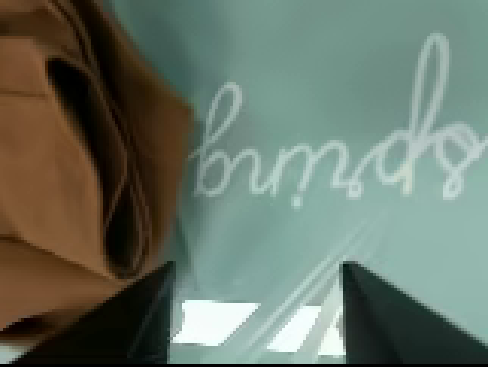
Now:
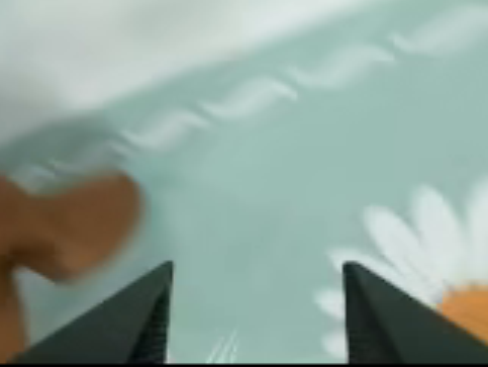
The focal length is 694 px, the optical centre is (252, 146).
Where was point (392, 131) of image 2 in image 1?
out of view
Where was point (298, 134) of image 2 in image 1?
out of view
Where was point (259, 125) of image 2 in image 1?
out of view
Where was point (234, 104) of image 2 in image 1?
out of view
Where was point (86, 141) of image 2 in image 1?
out of view
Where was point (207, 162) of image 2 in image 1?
out of view
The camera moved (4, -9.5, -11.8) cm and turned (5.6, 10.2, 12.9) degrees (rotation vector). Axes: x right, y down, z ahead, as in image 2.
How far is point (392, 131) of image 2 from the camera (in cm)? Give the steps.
Same point in image 1: out of view, so can't triangulate
Estimated depth ≈ 25.1 cm
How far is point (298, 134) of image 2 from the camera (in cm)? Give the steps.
Same point in image 1: out of view, so can't triangulate
Estimated depth ≈ 26.1 cm
